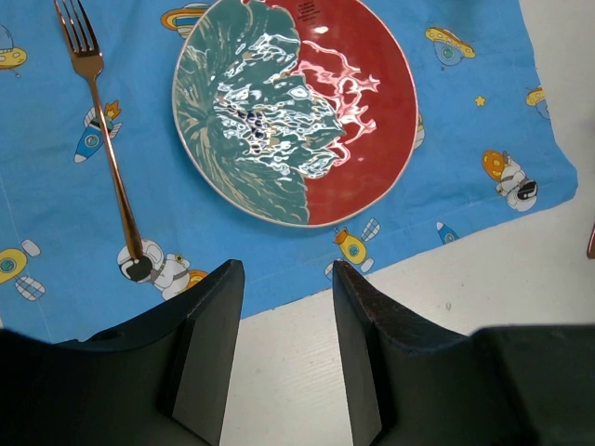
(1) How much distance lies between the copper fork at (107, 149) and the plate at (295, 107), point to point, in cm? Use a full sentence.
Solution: The real-world distance between the copper fork at (107, 149) and the plate at (295, 107) is approximately 16.2 centimetres.
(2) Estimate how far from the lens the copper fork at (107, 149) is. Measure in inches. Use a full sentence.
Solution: The range from the camera to the copper fork at (107, 149) is 11.6 inches.
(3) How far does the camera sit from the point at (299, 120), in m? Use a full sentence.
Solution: The point at (299, 120) is at a depth of 0.324 metres.
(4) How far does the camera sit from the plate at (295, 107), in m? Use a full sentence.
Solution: From the lens, the plate at (295, 107) is about 0.324 metres away.
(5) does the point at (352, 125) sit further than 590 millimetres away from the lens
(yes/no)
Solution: No
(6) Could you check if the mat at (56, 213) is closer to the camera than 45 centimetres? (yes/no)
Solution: Yes
